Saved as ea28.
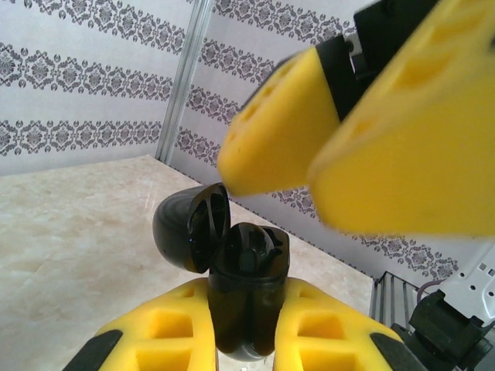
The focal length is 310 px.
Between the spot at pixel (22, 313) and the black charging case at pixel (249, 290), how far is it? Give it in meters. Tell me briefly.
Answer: Just about 0.395 metres.
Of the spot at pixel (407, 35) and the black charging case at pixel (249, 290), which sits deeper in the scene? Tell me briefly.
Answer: That would be the spot at pixel (407, 35).
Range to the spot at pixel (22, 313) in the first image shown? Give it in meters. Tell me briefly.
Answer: Maybe 0.347 metres.
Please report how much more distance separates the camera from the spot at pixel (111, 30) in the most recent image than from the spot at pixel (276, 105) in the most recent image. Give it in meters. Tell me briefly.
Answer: 0.541 metres.
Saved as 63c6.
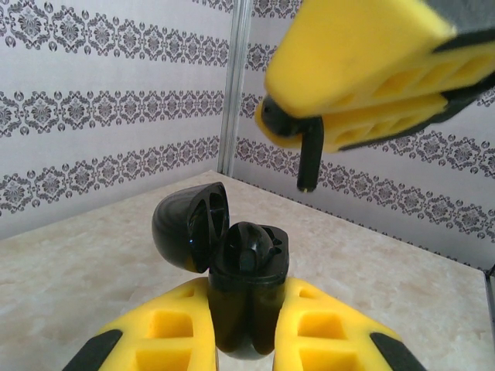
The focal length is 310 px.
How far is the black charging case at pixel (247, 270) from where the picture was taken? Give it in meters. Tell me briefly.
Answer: I'd estimate 0.072 metres.
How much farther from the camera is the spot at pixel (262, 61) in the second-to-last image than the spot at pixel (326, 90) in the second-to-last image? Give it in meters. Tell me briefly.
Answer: Around 0.676 metres deeper.
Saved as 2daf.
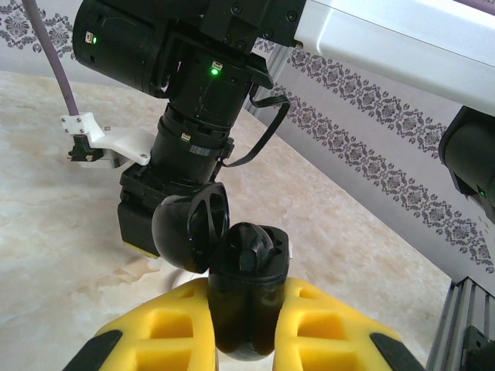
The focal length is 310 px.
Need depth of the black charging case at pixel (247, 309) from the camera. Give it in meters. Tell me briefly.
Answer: Depth: 0.073 metres.
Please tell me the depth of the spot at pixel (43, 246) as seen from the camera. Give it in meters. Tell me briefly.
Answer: 0.278 metres, roughly.
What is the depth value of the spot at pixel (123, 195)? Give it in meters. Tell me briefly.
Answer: The depth is 0.252 metres.
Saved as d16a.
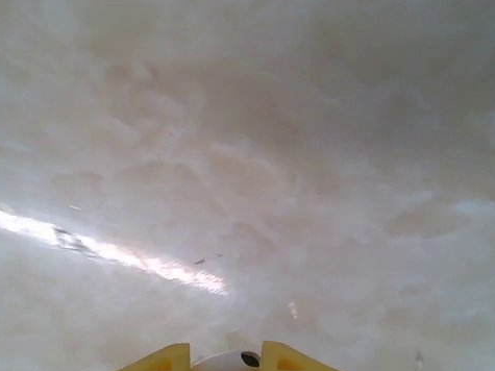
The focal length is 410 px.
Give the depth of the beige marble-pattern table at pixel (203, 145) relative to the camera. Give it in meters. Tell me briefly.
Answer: Estimated at 0.145 metres.
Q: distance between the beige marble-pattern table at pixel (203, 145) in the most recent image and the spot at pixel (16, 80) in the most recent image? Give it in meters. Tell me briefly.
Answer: About 0.068 metres, straight-line.
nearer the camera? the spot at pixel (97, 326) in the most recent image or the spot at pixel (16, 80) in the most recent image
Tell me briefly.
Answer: Closer: the spot at pixel (16, 80) in the most recent image
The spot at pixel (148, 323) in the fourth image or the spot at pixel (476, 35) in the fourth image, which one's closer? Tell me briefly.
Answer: The closer one is the spot at pixel (476, 35) in the fourth image.
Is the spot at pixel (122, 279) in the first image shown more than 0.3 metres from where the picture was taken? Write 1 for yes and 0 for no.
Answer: 1
